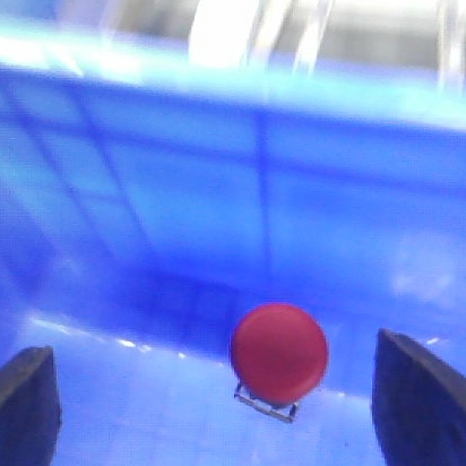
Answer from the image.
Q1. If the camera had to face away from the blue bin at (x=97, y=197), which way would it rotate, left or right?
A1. right

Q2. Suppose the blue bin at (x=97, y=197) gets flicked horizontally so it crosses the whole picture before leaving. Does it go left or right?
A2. right

